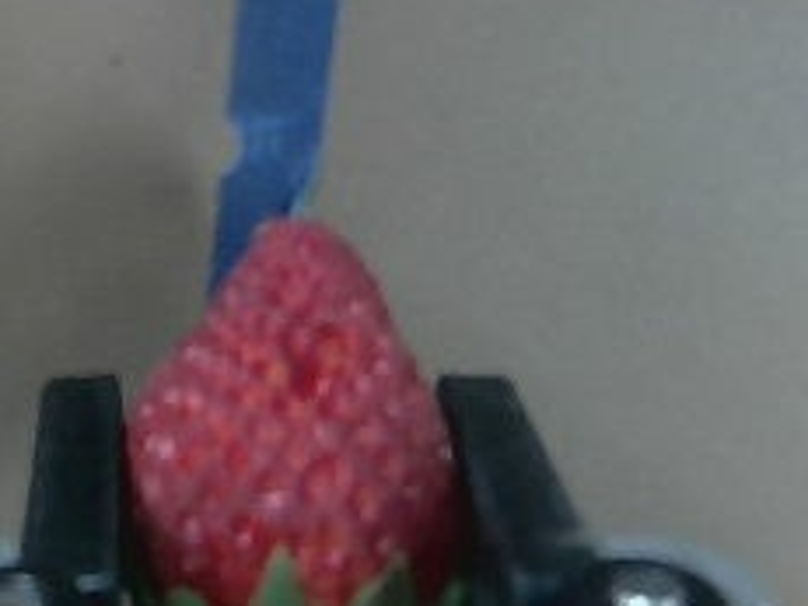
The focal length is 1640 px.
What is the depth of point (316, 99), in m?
0.156
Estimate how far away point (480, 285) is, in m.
0.167
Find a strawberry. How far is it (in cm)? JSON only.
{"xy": [295, 499], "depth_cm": 13.5}
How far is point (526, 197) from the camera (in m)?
0.165
